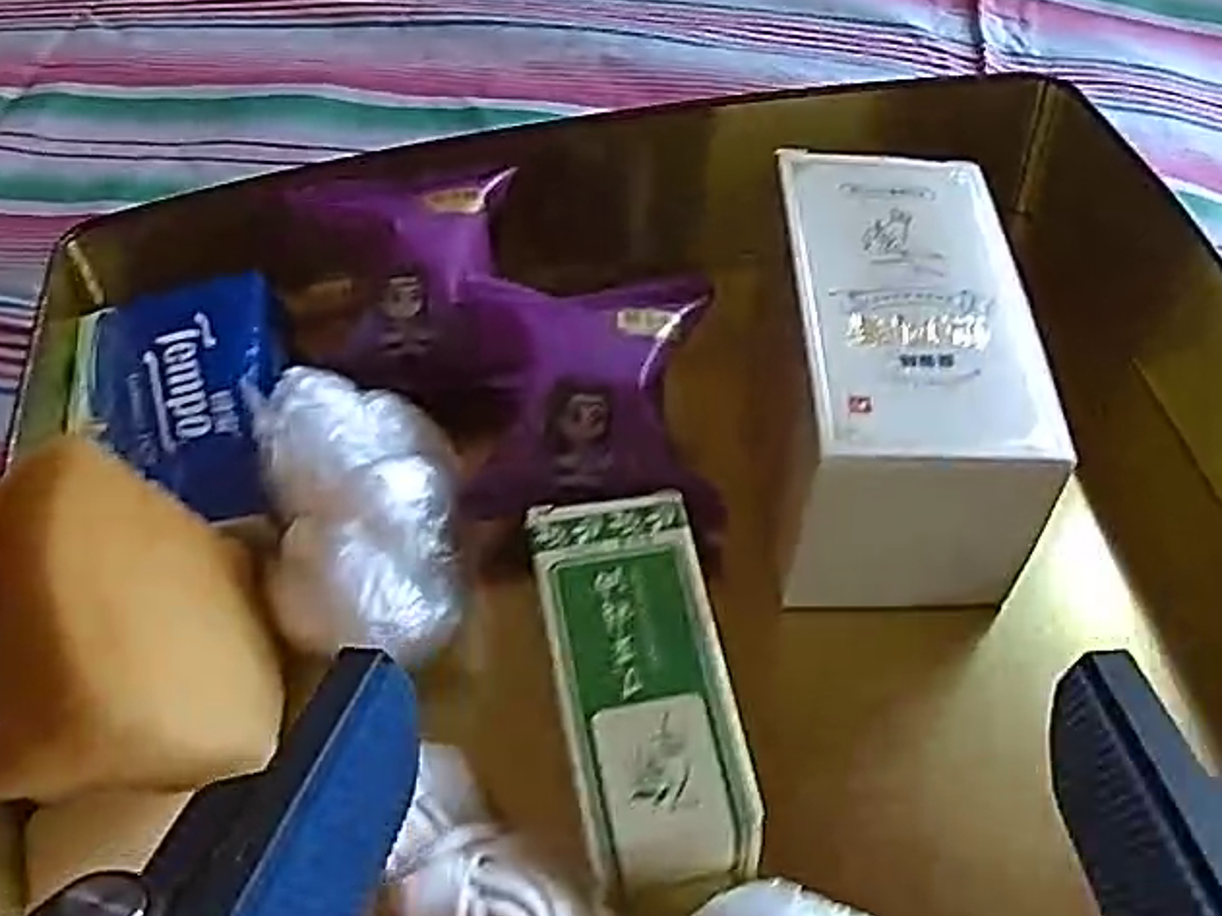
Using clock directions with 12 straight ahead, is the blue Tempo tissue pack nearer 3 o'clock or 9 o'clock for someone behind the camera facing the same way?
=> 9 o'clock
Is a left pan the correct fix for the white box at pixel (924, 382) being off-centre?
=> no
